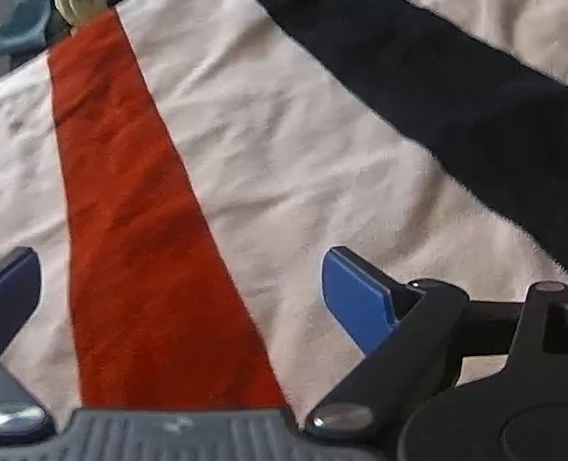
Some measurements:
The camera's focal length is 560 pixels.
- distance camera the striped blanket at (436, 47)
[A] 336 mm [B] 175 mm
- A
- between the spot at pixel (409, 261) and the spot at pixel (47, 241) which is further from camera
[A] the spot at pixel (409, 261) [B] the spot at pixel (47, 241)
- B
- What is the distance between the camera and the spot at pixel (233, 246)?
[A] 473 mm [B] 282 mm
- B
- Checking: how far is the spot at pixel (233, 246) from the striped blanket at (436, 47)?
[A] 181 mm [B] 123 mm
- A
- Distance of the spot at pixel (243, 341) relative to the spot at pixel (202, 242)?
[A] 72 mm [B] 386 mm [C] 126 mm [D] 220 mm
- A
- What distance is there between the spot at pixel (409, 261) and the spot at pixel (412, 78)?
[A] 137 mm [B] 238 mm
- A
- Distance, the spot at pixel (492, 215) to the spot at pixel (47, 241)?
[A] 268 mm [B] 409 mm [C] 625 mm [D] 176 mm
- A
